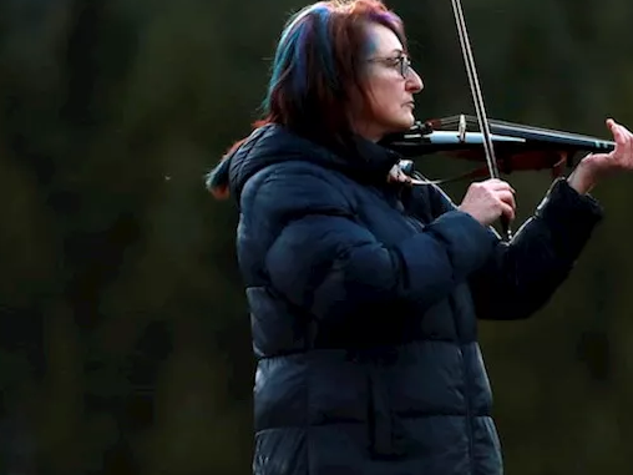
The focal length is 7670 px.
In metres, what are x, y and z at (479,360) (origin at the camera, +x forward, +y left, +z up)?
(13.58, -0.29, -0.22)

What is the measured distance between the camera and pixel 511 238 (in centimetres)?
1408

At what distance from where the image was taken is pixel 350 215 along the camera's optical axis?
1309 centimetres

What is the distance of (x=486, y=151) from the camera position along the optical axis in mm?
14255

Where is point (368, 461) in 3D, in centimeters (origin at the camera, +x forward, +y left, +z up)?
(1289, -9, -38)

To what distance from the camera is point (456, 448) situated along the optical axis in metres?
13.1

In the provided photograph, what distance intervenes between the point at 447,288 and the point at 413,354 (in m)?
0.27

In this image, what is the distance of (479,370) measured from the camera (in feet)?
44.3

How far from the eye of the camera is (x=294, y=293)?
12806 millimetres

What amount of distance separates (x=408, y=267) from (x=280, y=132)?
0.62 meters

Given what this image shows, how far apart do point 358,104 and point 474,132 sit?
2.48ft

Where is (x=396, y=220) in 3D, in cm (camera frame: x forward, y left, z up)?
(1336, -14, 3)

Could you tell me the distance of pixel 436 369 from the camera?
13116mm

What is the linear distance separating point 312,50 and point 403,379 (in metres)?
0.72

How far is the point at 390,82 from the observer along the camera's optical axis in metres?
13.5

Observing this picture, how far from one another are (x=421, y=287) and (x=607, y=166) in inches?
64.2

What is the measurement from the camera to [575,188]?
46.1 ft
